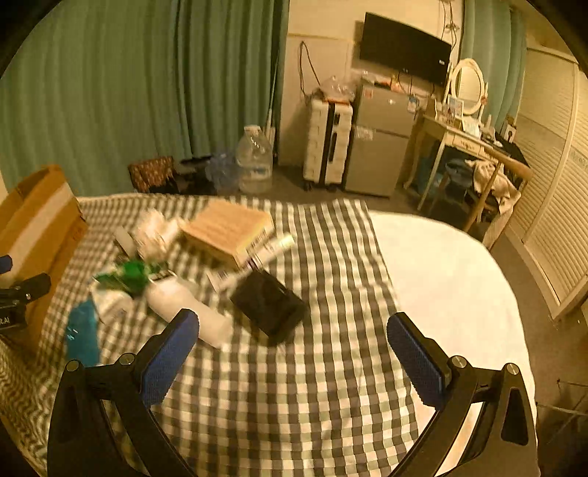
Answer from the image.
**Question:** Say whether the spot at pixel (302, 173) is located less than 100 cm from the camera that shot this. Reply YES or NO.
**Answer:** NO

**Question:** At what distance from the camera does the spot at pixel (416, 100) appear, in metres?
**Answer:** 1.058 m

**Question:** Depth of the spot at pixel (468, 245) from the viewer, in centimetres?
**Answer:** 32.4 cm

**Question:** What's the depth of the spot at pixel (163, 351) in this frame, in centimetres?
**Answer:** 6.9 cm

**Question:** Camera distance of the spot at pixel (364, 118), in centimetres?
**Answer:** 117.8 cm

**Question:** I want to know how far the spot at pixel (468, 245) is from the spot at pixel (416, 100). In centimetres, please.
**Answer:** 126.9 cm

